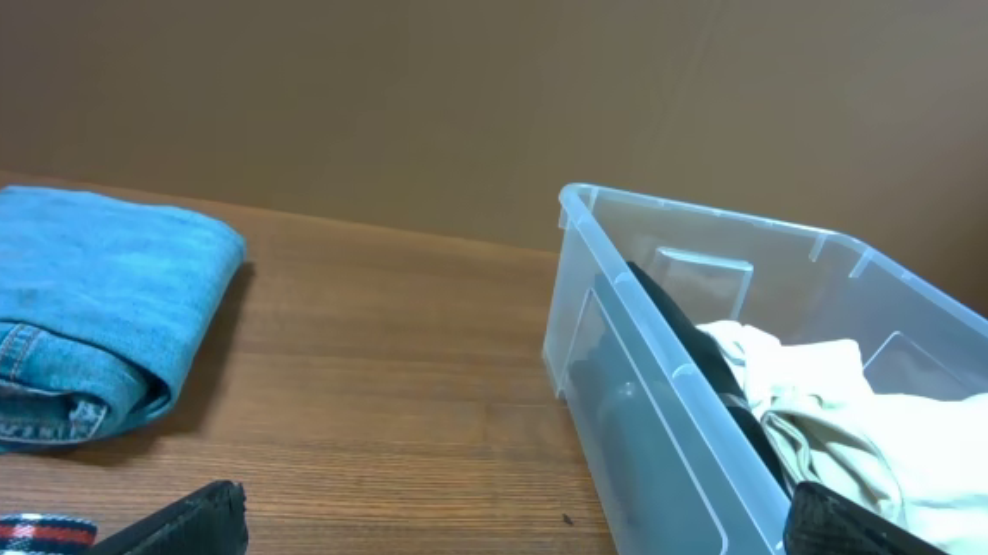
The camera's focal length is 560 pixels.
(1) Is the gripper's left side, from the camera's view, the side facing the denim @ column 99, row 273?
[A] yes
[B] no
Solution: [A] yes
(2) A card covers exactly one half of the image, right or left. Which half must it be if the denim @ column 99, row 273 is hidden?
[A] right
[B] left
Solution: [B] left
